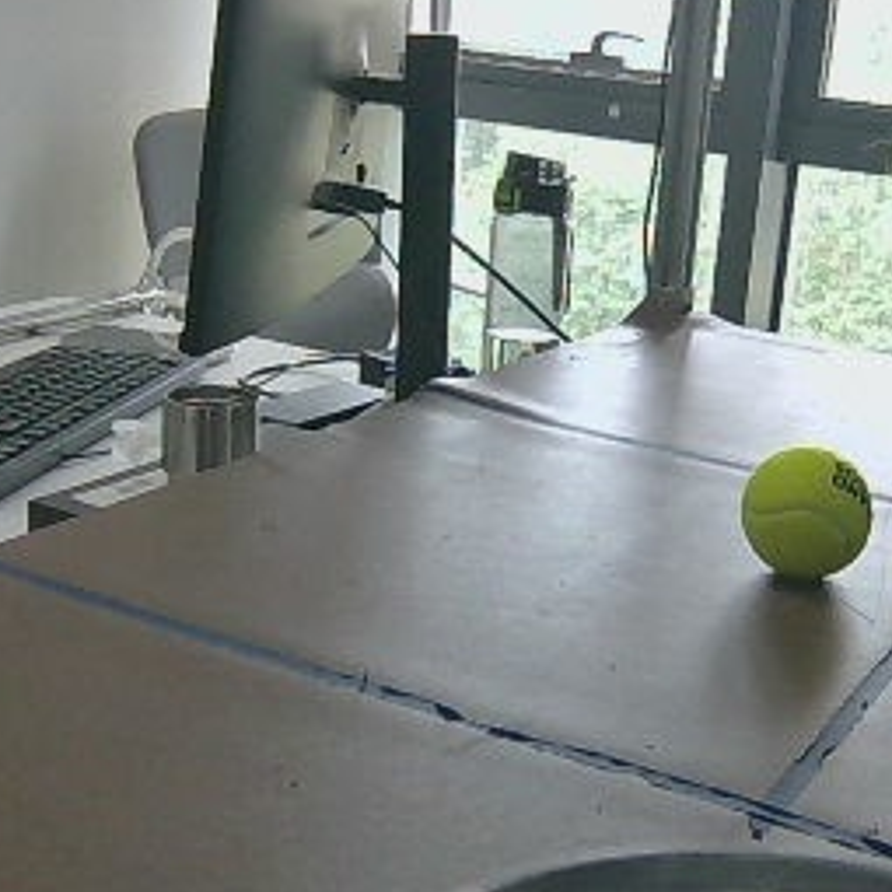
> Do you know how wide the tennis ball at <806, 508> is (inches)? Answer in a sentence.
A gripper closing on the tennis ball at <806, 508> needs an opening of about 2.5 in.
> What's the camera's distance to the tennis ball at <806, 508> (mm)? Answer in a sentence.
From where the picture was taken, the tennis ball at <806, 508> is about 803 mm away.
